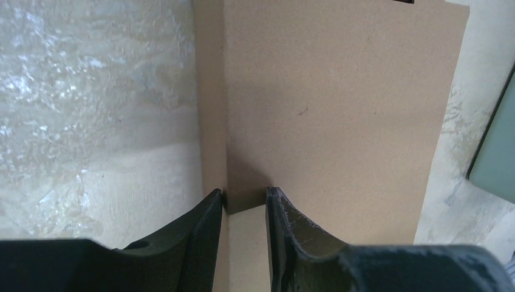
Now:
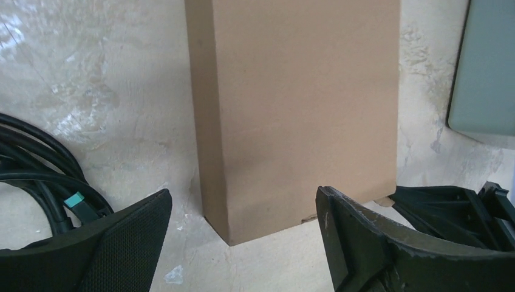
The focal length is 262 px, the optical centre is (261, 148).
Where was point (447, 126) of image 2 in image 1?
[467, 179]
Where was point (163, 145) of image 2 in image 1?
hidden
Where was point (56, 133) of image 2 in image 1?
hidden
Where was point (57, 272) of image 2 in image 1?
on the gripper
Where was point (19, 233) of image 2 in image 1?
out of view
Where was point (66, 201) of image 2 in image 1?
out of view
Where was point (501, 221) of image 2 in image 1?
out of view
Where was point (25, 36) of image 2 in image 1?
out of view
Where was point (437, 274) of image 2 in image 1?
on the gripper
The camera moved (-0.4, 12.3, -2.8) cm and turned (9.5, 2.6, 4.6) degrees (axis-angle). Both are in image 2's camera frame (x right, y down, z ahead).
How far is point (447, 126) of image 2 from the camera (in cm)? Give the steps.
Match in image 1: (467, 179)
Lens distortion: small
With the camera's turn undone = (467, 179) rotated by (-9.5, -2.6, -4.6) degrees = (457, 206)
Shift in y = 206 - 126 = 80 px
Pixels from centre = 206 - 148 = 58 px
Depth = (focal length * move down - pixels from centre * move ahead) / shift = (262 * 12.3 - 58 * (-2.8)) / 80 = (3222.6 - (-162.4)) / 80 = 3385 / 80 = 42.3 cm
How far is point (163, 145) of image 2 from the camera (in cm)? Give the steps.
Match in image 1: hidden, so can't triangulate
Depth by eye ~ 20.4 cm
